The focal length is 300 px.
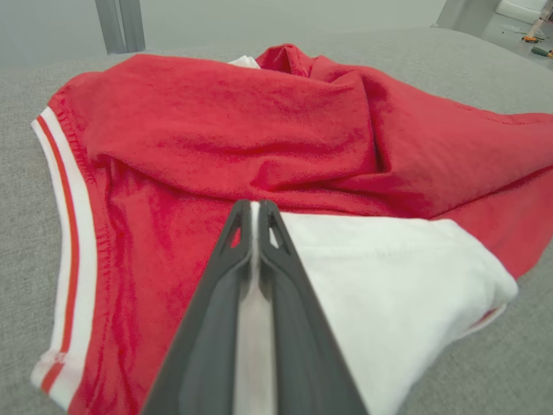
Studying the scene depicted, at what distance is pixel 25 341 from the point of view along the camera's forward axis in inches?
4.33

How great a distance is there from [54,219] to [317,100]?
151 millimetres

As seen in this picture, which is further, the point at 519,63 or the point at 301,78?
the point at 519,63

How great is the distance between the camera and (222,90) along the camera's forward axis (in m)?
0.16

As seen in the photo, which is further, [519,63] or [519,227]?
[519,63]

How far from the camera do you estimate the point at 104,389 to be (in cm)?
10.4

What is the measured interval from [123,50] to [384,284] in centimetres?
63.4

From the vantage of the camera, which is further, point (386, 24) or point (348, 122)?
point (386, 24)

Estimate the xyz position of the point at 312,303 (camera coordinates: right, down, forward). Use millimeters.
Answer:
(8, 21, 69)

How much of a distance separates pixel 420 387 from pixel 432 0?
1115 millimetres

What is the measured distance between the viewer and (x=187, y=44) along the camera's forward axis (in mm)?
601

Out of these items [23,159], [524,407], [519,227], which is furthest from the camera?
[519,227]

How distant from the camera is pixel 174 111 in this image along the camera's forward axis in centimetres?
15.4

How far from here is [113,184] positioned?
0.15 m

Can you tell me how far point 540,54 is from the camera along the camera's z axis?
2.23m

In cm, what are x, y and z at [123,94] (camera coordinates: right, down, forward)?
(-8.4, -6.2, 15.6)

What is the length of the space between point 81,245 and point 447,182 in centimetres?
18.1

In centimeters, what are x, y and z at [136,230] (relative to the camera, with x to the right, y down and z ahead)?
(-6.7, 1.1, 14.0)

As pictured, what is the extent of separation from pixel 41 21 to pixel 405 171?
1.991 feet

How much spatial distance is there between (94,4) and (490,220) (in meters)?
0.63

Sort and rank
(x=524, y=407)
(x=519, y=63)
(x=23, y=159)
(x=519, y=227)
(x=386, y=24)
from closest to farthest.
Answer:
1. (x=524, y=407)
2. (x=23, y=159)
3. (x=519, y=227)
4. (x=519, y=63)
5. (x=386, y=24)

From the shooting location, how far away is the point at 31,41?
0.44 metres

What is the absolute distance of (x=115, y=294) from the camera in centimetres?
12.5
